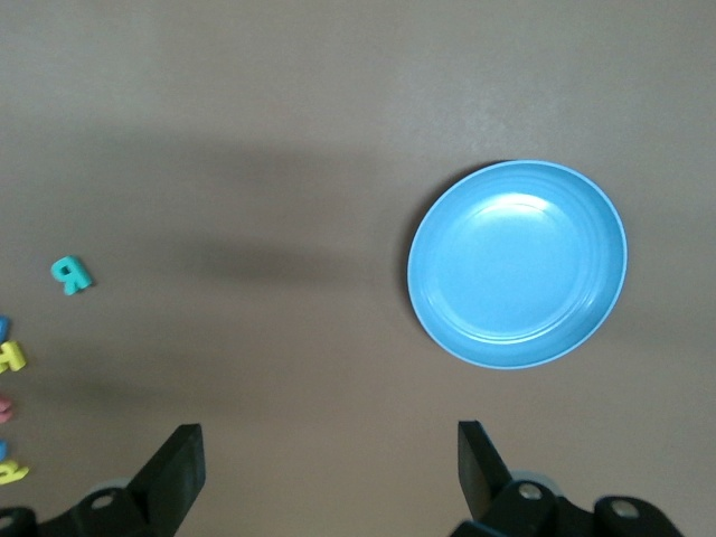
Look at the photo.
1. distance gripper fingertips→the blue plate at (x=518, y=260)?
around 30.1 centimetres
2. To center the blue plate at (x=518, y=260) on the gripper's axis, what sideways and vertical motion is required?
16.3 centimetres to the right, 4.1 centimetres up
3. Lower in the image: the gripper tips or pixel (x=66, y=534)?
pixel (x=66, y=534)
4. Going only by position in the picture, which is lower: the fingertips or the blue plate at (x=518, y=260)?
the fingertips
